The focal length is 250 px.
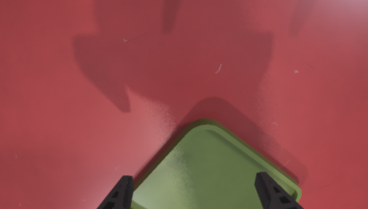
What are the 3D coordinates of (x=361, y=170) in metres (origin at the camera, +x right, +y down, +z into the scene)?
(0.195, 0.069, 0.221)

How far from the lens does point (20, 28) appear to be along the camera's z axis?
0.159m

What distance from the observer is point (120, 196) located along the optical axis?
0.418 feet

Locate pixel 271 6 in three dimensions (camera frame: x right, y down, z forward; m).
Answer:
(0.061, -0.069, 0.161)

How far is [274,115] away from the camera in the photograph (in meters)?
0.193

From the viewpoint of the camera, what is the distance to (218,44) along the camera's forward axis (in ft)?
0.560

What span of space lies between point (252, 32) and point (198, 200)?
0.153 meters

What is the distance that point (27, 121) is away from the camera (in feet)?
0.620

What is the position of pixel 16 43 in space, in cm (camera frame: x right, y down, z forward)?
(-13.1, -4.9, 16.3)

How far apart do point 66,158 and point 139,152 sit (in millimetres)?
69

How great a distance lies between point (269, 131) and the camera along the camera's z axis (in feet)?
0.650

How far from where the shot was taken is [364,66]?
0.583ft

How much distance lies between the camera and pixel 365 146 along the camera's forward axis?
210mm

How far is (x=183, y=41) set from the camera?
16.9cm
